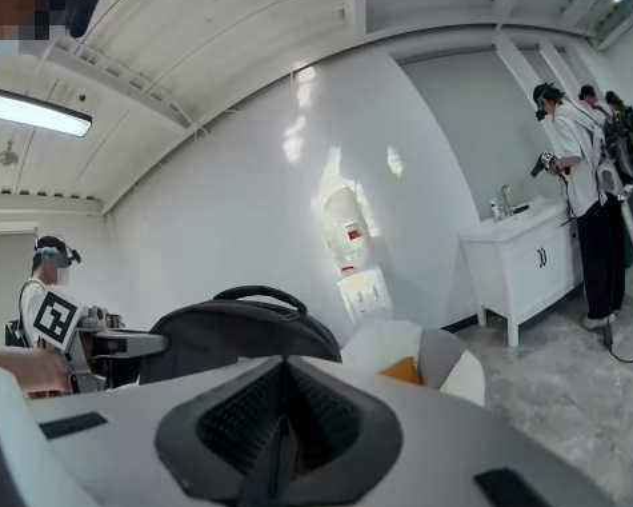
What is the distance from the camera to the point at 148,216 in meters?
1.90

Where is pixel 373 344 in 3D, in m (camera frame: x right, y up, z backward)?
(0.352, -0.545, -1.148)

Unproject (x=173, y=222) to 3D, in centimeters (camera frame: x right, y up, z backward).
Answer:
(-153.9, 34.6, -184.9)

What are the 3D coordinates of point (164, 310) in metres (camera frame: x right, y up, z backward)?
(-1.772, -0.682, -1.930)

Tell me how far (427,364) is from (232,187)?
2.00m

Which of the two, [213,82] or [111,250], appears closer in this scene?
[213,82]

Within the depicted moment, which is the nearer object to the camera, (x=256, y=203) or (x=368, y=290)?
(x=368, y=290)

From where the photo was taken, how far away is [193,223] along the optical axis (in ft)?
5.94

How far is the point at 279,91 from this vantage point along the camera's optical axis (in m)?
1.61

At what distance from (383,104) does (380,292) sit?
156.8cm

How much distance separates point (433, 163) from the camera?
1.50m

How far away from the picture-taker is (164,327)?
0.24 metres

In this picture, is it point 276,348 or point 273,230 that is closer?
point 276,348

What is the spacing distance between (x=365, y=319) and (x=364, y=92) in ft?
6.20

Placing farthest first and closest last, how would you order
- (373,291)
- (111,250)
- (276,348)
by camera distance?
(111,250)
(373,291)
(276,348)

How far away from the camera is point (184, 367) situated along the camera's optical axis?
230mm

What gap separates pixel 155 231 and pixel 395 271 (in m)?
2.55

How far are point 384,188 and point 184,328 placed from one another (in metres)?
1.64

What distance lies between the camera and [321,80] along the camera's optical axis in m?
1.55

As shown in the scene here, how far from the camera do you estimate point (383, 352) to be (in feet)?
3.62

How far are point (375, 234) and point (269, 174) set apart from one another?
1.04 metres

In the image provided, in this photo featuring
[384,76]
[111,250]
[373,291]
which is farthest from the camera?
[111,250]

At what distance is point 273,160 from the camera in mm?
1672
